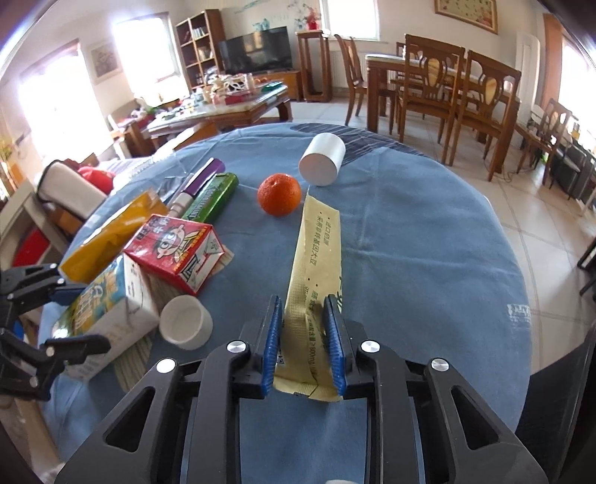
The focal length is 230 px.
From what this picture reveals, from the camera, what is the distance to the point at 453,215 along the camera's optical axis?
165mm

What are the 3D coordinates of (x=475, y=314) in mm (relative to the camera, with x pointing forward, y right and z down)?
(111, 113, 42)

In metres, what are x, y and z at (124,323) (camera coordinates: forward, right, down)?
(0.111, -0.111, 0.048)

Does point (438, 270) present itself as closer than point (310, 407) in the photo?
No

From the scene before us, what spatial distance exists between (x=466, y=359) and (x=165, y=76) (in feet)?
15.195

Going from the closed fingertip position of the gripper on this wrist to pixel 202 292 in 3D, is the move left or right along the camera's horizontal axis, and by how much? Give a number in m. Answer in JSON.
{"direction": "left", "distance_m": 0.068}

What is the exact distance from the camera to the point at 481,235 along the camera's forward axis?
148 millimetres

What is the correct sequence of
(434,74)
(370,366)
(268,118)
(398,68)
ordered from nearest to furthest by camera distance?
(370,366)
(434,74)
(398,68)
(268,118)

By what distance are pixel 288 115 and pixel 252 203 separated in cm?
226.5

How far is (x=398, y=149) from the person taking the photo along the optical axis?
0.782 feet

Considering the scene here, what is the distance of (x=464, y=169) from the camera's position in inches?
57.03

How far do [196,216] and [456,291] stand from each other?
208mm

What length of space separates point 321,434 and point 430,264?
12.7cm

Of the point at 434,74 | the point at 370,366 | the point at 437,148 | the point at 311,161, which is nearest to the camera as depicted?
the point at 370,366

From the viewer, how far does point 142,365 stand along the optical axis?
0.376 feet

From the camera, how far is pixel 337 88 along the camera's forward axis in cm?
272.9

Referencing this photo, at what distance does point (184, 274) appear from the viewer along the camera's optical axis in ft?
0.425

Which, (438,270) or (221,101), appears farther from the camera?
(221,101)

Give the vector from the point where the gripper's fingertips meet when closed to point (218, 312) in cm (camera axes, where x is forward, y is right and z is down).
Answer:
(1.1, -5.3, 0.5)

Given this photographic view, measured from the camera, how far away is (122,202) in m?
0.256

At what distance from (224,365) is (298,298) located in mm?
51

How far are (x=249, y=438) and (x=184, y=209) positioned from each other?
190 mm

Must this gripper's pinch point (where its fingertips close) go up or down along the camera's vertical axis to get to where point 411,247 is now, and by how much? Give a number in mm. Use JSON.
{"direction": "up", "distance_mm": 37}

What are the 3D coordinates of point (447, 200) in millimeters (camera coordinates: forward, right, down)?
(177, 137, -43)

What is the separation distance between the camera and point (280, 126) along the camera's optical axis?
0.326 meters

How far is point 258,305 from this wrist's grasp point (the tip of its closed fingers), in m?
0.029

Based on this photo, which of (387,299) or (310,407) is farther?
(387,299)
